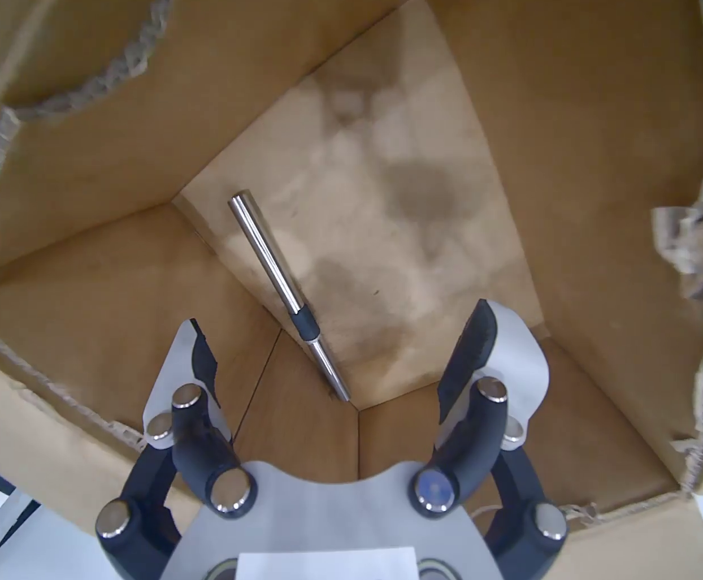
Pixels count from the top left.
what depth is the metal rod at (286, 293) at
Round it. About 24 cm.
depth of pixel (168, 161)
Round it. About 15 cm.
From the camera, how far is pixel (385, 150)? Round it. About 19 cm.
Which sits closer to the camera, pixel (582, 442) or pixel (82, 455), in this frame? Pixel (82, 455).
